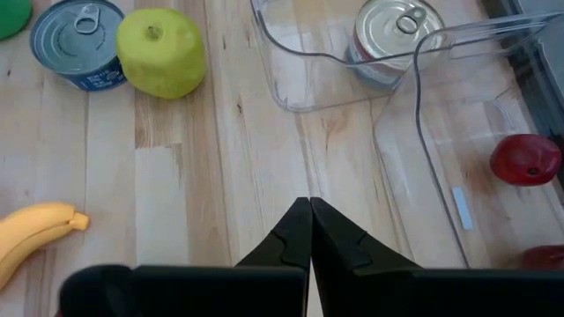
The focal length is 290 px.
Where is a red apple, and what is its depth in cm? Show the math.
Location: (525, 158)
Opposite edges: (525, 134), (525, 185)
Apparent size = 185 - 134 = 51 px
True size ≈ 4.5 cm
Distance from the camera = focal length * true size / apparent size = 290 * 4.5 / 51 = 25.6 cm
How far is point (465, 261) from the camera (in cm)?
25.3
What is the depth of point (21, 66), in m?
0.288
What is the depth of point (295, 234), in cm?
7.3
